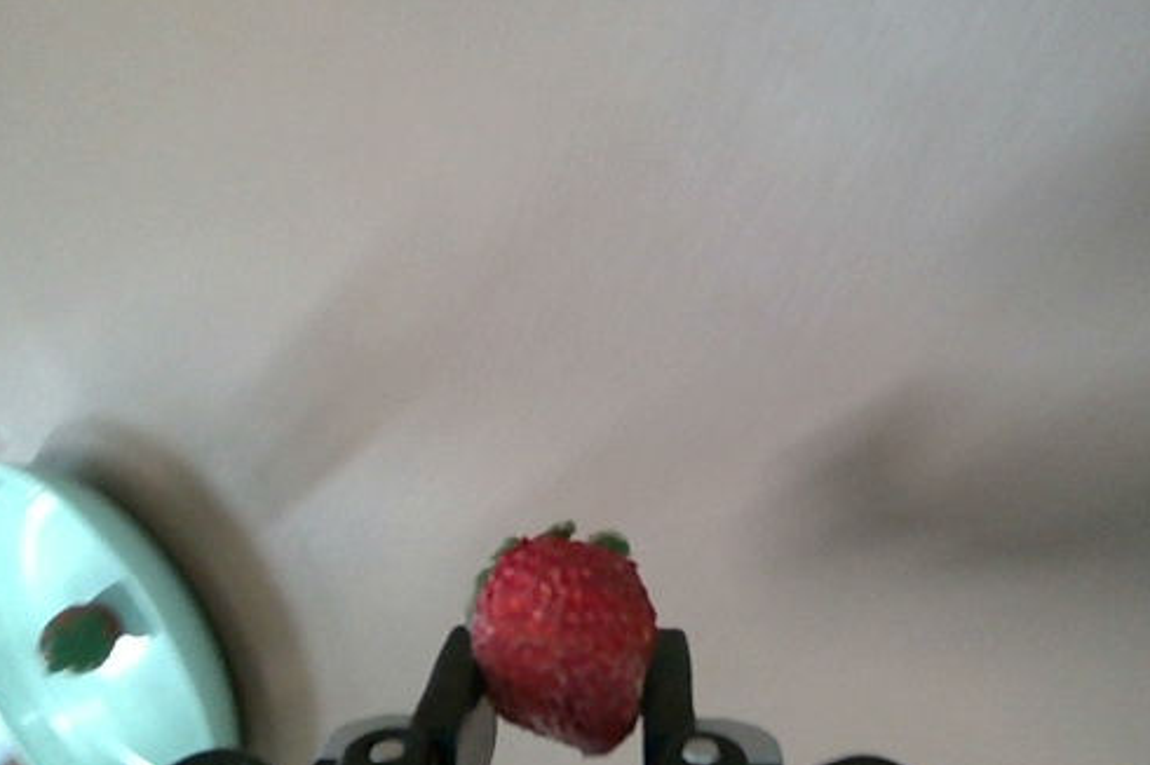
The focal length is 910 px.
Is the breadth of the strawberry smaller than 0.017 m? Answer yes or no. no
